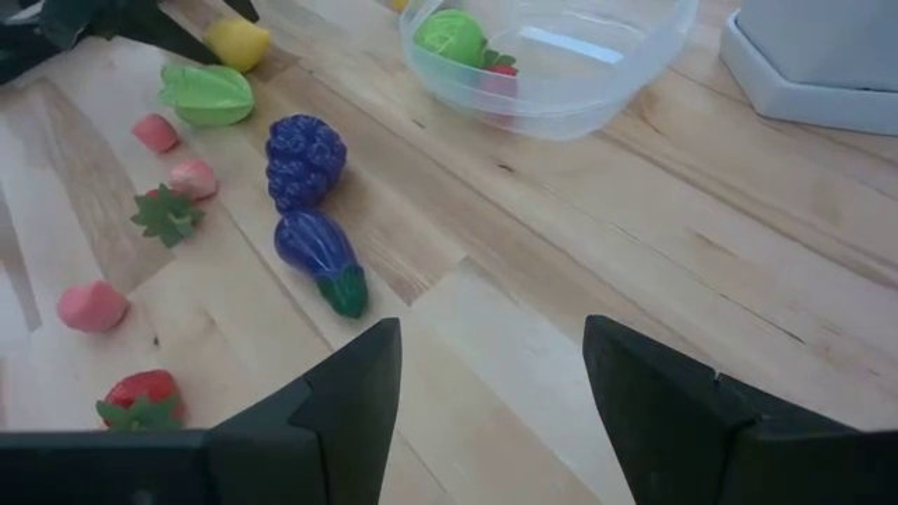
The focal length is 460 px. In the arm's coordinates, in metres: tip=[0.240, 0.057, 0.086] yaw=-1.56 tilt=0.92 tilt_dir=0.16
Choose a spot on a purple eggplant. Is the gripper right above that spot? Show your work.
Purple eggplant: pixel (313, 246)
Spot straight below the gripper: (520, 423)
Error right in the image ≈ -0.102 m
Error up in the image ≈ 0.090 m
Image right, in the arm's axes = (cos(yaw), sin(yaw)) = (cos(-1.56), sin(-1.56)) = (0.011, -1.000)
Image up, in the arm's axes = (-sin(yaw), cos(yaw)) = (1.000, 0.011)
Move = error right · image right + error up · image up = -0.102 · (0.011, -1.000) + 0.090 · (1.000, 0.011) = (0.089, 0.103) m
Target = tip + move = (0.240, 0.057) + (0.089, 0.103) = (0.329, 0.160) m
Length of the move = √(0.089² + 0.103²) = 0.136 m
Lined up (within 0.02 m)? 0.136 ≥ 0.02, so no
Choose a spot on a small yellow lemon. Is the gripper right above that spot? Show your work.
Small yellow lemon: pixel (239, 41)
Spot straight below the gripper: (520, 423)
Error right in the image ≈ -0.209 m
Error up in the image ≈ 0.309 m
Image right, in the arm's axes = (cos(yaw), sin(yaw)) = (cos(-1.56), sin(-1.56)) = (0.011, -1.000)
Image up, in the arm's axes = (-sin(yaw), cos(yaw)) = (1.000, 0.011)
Move = error right · image right + error up · image up = -0.209 · (0.011, -1.000) + 0.309 · (1.000, 0.011) = (0.307, 0.212) m
Target = tip + move = (0.240, 0.057) + (0.307, 0.212) = (0.547, 0.269) m
Length of the move = √(0.307² + 0.212²) = 0.373 m
Lined up (within 0.02 m)? 0.373 ≥ 0.02, so no
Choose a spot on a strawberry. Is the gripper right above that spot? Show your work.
Strawberry: pixel (142, 406)
Spot straight below the gripper: (520, 423)
Error right in the image ≈ -0.177 m
Error up in the image ≈ 0.009 m
Image right, in the arm's axes = (cos(yaw), sin(yaw)) = (cos(-1.56), sin(-1.56)) = (0.011, -1.000)
Image up, in the arm's axes = (-sin(yaw), cos(yaw)) = (1.000, 0.011)
Move = error right · image right + error up · image up = -0.177 · (0.011, -1.000) + 0.009 · (1.000, 0.011) = (0.007, 0.177) m
Target = tip + move = (0.240, 0.057) + (0.007, 0.177) = (0.247, 0.234) m
Length of the move = √(0.007² + 0.177²) = 0.177 m
Lined up (within 0.02 m)? 0.177 ≥ 0.02, so no
